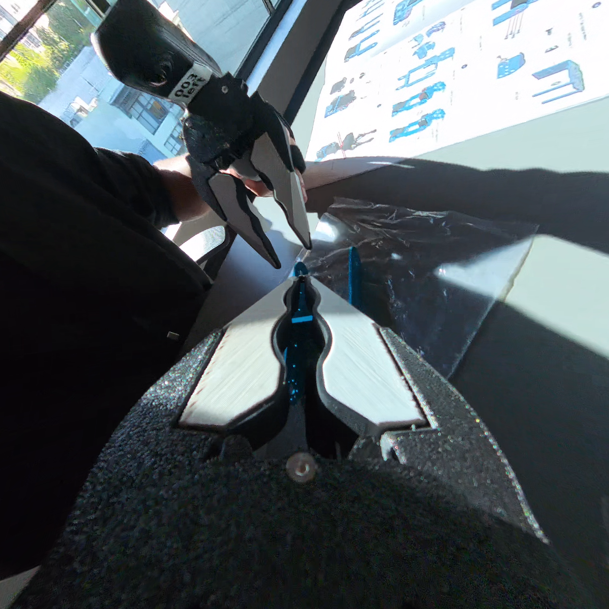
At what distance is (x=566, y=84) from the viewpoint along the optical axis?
7.72 inches

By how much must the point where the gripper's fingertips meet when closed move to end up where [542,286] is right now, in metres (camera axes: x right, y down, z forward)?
(0.145, 0.004, 0.003)

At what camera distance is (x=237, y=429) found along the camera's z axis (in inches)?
2.50

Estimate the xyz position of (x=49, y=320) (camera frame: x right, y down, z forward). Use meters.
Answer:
(-0.236, 0.015, 0.237)

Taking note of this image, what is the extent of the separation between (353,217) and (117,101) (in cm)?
199.5

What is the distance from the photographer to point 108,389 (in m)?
0.265

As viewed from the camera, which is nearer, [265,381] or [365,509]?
[365,509]

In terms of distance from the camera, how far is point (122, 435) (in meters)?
0.061

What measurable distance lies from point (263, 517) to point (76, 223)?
1.099ft

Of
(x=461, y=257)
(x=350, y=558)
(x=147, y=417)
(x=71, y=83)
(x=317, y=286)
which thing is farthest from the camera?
(x=71, y=83)

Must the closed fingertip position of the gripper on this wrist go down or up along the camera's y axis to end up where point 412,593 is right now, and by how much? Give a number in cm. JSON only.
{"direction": "down", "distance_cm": 5.7}

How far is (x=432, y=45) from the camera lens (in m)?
0.289

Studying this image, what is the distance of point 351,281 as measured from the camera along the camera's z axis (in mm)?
204

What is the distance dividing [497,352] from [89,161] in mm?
456

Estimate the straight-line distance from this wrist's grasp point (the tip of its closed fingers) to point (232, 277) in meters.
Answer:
0.192

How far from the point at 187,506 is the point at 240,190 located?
0.239 meters

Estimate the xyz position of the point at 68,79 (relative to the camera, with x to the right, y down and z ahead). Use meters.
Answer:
(-1.213, -1.159, 1.314)

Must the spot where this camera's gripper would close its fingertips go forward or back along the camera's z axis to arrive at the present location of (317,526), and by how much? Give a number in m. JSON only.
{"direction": "back", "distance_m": 0.109}

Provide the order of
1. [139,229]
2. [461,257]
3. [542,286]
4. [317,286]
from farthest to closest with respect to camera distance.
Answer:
1. [139,229]
2. [461,257]
3. [542,286]
4. [317,286]

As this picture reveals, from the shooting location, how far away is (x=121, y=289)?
29.0 cm

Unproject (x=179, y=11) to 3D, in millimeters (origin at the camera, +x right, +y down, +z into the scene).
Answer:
(-803, -1878, 1640)

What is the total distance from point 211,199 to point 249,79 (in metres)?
2.353

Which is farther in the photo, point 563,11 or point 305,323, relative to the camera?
point 563,11

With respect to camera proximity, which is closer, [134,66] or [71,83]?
[134,66]

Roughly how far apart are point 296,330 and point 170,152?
6.802 feet

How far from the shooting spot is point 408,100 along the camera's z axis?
0.918 feet

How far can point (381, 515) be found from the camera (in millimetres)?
45
